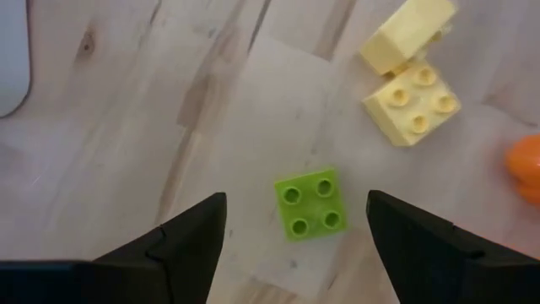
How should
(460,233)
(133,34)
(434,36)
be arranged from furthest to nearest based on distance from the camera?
(133,34) → (434,36) → (460,233)

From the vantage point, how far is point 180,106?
151 mm

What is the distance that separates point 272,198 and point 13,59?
0.156 meters

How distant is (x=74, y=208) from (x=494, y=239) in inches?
9.46

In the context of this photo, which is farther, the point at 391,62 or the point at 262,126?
the point at 262,126

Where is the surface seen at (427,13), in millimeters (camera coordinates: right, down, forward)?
(68, -62, 119)

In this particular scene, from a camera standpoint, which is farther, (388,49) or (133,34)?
(133,34)

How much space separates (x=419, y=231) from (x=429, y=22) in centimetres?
9.6

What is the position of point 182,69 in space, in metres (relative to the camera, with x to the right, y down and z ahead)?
(-0.049, -0.047, 0.150)

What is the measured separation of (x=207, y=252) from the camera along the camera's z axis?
84mm

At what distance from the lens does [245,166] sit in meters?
0.153

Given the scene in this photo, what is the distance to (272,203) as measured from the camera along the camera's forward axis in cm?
15.4

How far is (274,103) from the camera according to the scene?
0.151 metres

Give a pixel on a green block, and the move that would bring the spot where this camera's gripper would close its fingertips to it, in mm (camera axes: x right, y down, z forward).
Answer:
(311, 203), offset (9, 5, 23)

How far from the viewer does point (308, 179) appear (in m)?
0.132

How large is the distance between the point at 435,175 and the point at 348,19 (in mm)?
100

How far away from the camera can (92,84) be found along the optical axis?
0.492ft

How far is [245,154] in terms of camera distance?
0.152m
